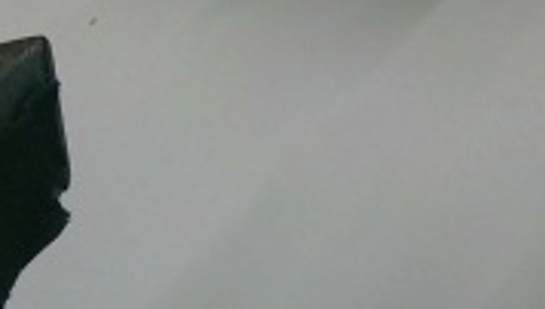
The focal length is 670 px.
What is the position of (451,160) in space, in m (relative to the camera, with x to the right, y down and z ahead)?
(0.055, 0.002, 0.199)

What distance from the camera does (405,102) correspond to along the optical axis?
0.222m

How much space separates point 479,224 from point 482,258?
11 mm

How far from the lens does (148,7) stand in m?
0.306

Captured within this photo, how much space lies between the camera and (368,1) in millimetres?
269

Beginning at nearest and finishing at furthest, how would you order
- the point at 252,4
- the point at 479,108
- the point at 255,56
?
the point at 479,108 → the point at 255,56 → the point at 252,4

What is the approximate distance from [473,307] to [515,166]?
0.049 m

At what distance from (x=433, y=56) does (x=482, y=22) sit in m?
0.026

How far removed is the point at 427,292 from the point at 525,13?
12.4 cm

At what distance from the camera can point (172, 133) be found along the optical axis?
0.785 ft

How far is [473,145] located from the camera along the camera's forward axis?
20.2cm

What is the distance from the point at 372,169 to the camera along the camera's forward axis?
8.08 inches

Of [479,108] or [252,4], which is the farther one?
[252,4]

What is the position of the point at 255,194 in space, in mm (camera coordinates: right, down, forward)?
(-5, 12, 209)

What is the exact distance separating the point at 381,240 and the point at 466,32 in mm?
98

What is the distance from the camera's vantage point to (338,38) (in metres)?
0.256

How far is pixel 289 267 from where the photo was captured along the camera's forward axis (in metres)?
0.187

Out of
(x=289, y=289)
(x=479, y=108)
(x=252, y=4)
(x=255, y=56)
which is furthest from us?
(x=252, y=4)

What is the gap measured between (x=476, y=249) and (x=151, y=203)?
10.2 centimetres

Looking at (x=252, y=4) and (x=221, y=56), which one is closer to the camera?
(x=221, y=56)

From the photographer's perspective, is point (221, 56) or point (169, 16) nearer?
point (221, 56)

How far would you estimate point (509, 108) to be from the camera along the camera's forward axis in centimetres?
20.9

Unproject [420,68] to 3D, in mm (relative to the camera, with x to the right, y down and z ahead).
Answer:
(53, -31, 232)
